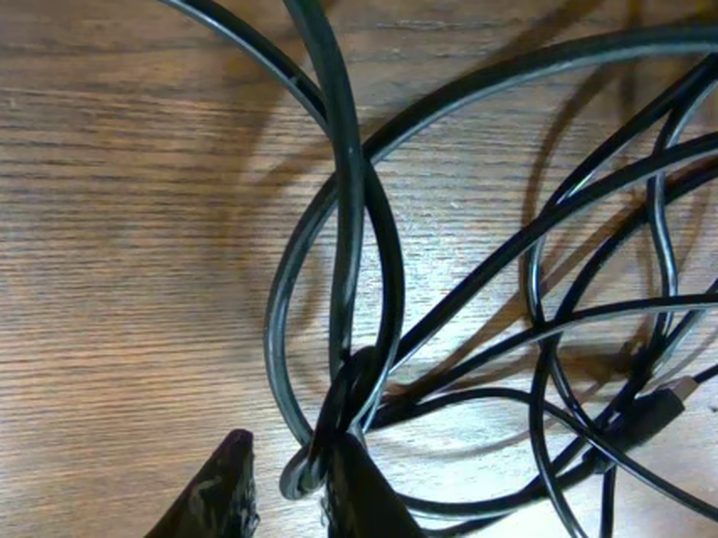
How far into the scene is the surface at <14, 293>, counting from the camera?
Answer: roughly 98 millimetres
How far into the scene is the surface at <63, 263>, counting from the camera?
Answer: roughly 98 millimetres
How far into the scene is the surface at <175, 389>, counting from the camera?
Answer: roughly 126 millimetres
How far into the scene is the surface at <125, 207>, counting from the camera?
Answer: roughly 96 millimetres
